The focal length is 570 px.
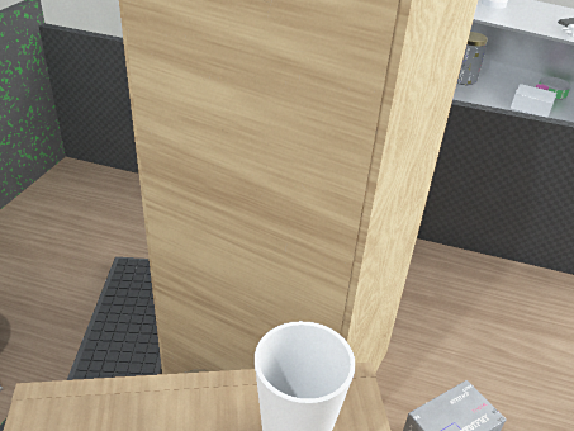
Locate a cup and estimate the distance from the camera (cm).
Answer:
(303, 374), 44.3 cm

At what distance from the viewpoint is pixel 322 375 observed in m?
0.435

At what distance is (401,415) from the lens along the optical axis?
0.819 m

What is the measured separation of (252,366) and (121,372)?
0.245 meters

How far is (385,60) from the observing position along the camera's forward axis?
1.342ft

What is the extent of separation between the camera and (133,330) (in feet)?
2.937

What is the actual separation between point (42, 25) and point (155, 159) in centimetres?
71.6

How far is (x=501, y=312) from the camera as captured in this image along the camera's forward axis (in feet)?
3.269

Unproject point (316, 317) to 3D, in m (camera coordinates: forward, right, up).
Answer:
(0.591, 0.031, -0.106)

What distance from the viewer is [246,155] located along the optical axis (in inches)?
20.61

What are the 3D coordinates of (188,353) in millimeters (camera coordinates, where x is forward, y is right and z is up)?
(756, -131, -183)

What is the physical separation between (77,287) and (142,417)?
22.67 inches

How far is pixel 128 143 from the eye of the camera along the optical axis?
1234 millimetres

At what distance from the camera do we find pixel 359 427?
1.537ft

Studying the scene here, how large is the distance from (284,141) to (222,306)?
25.1 cm
